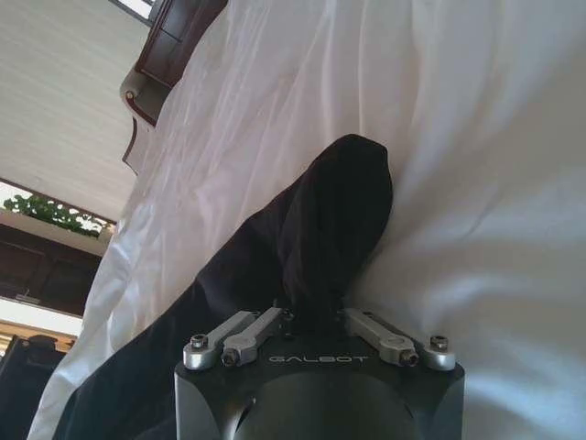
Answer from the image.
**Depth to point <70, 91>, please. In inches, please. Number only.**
133.3

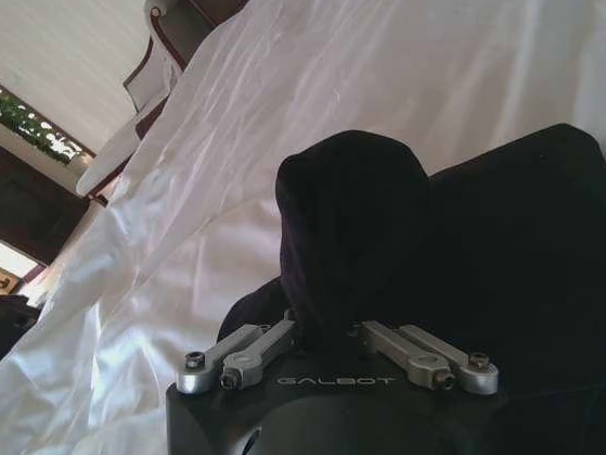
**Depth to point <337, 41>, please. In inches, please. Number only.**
22.5

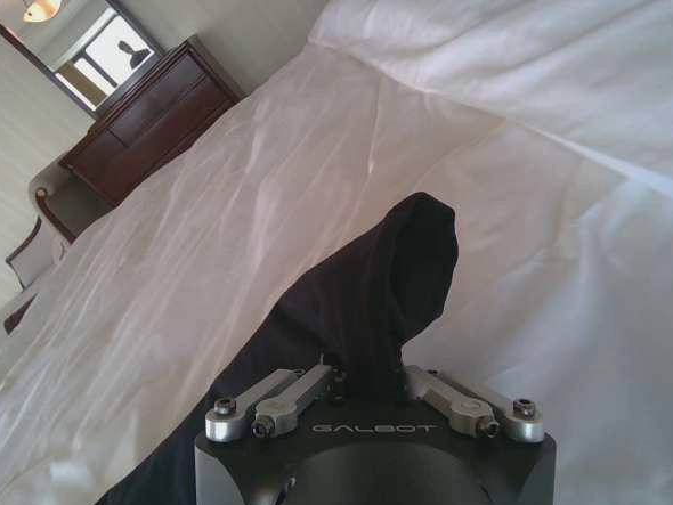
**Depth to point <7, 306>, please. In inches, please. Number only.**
142.3

